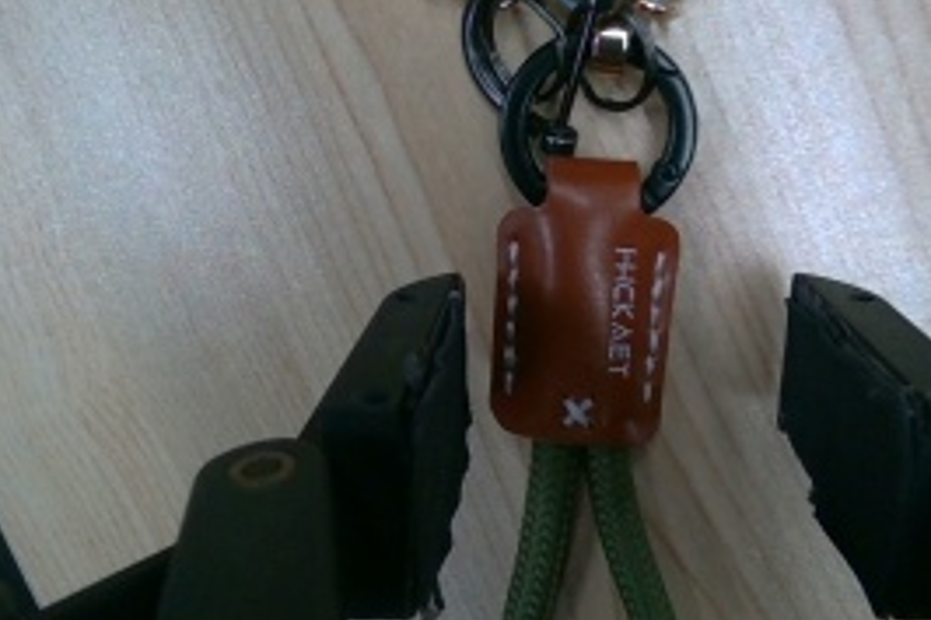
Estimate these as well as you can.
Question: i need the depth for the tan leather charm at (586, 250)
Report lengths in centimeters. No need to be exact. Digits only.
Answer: 10

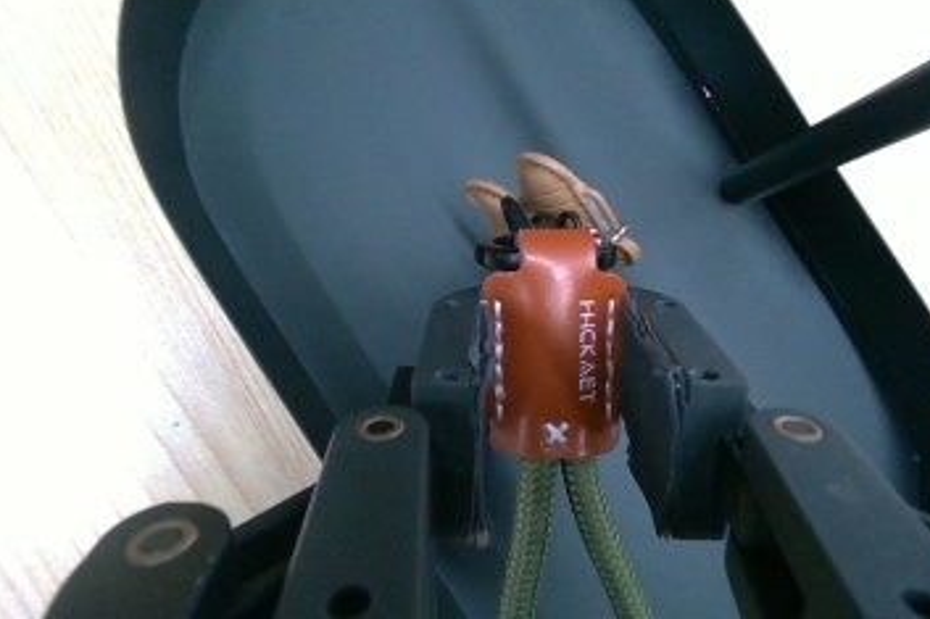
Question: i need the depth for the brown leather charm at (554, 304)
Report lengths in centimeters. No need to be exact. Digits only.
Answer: 8

